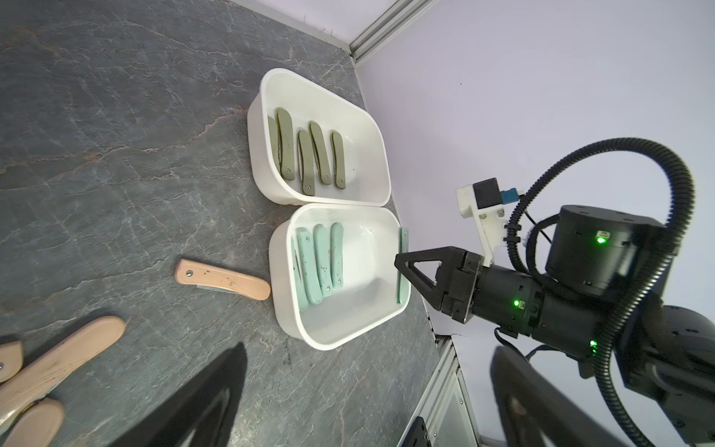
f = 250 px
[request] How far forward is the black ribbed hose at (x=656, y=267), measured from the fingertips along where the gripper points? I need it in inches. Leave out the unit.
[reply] 2.6
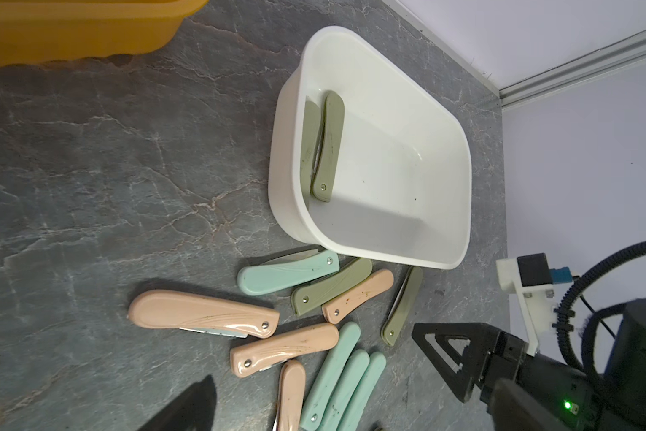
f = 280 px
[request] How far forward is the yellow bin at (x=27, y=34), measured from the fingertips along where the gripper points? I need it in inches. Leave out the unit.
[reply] 3.2
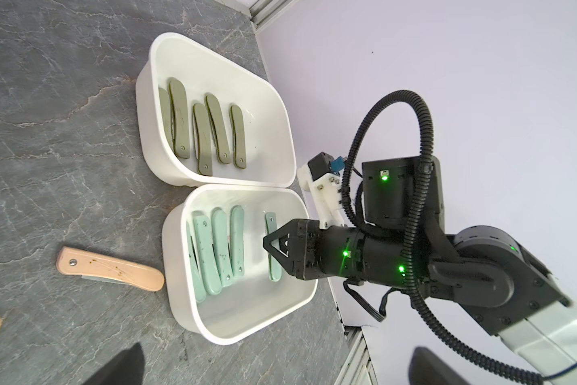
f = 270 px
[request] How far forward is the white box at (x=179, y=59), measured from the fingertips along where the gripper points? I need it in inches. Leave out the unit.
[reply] 12.7
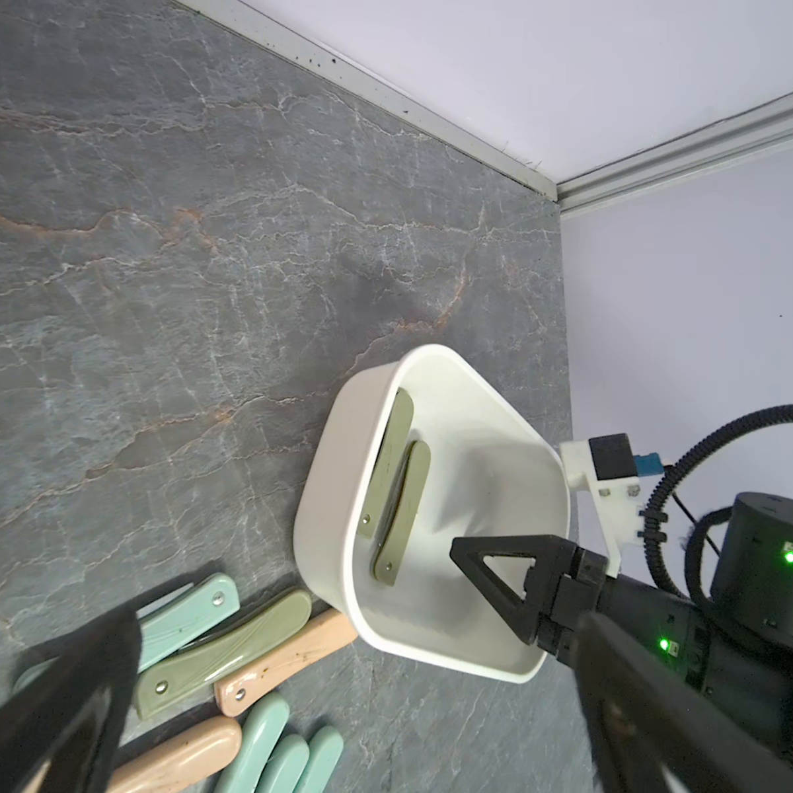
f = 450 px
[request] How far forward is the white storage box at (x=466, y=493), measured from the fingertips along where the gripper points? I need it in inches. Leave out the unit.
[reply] 8.9
